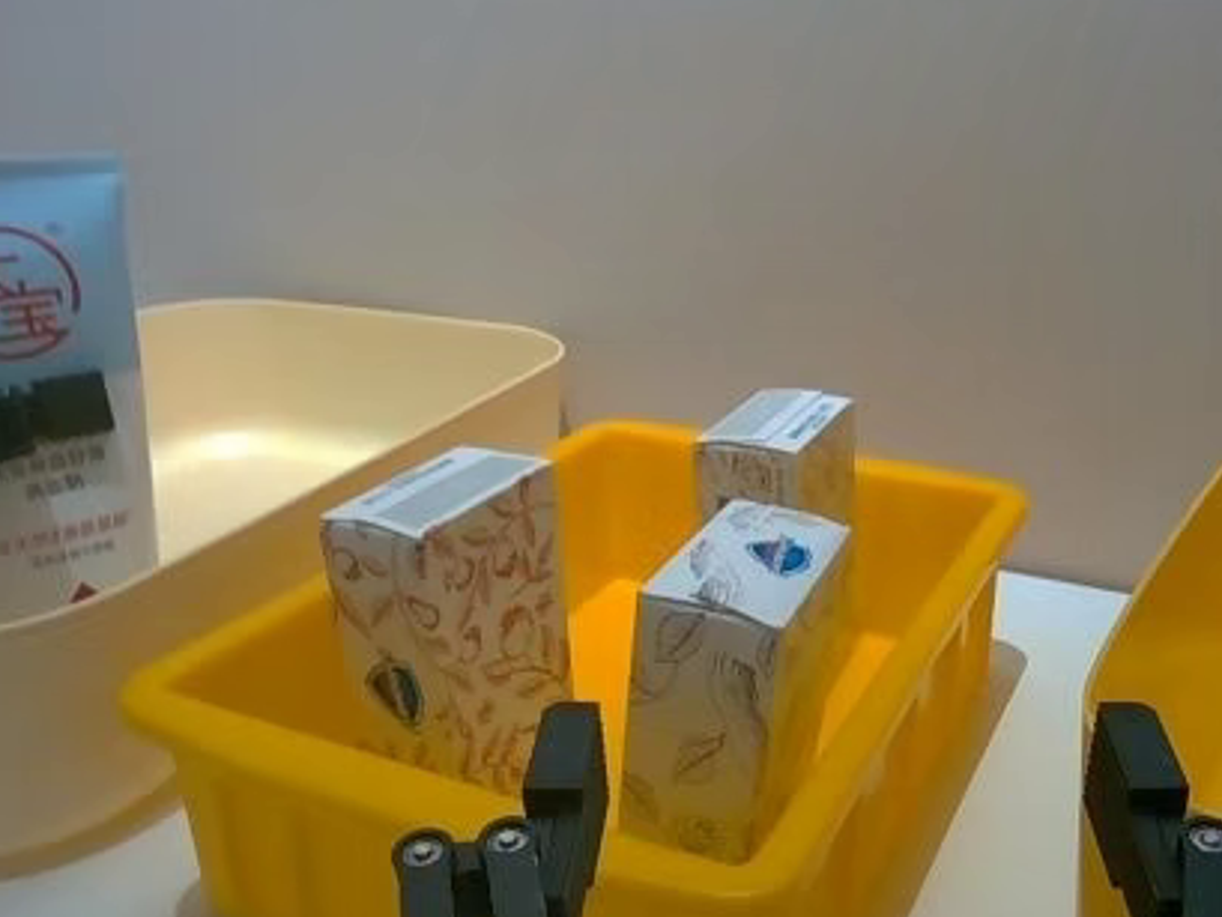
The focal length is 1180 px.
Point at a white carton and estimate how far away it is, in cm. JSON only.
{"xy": [446, 560], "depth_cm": 30.8}
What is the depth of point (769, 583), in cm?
27.3
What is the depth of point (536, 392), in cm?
52.7
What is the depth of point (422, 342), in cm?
59.7
